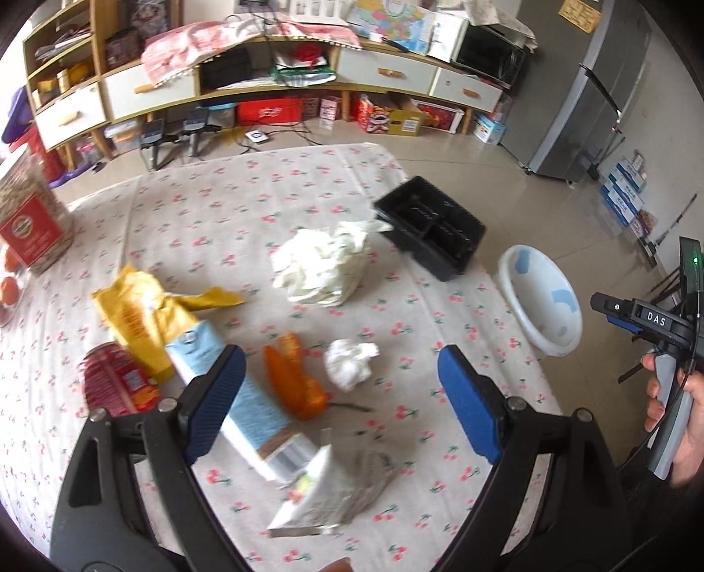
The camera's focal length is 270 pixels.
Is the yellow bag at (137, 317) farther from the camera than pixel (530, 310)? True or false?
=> false
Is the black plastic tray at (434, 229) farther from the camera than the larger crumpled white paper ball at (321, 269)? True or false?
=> true
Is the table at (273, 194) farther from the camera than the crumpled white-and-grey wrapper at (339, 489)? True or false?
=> true
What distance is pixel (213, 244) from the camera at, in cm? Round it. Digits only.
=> 26
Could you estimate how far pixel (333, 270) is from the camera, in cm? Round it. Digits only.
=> 20
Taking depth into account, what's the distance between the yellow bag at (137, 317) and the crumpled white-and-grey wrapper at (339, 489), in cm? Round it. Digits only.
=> 21
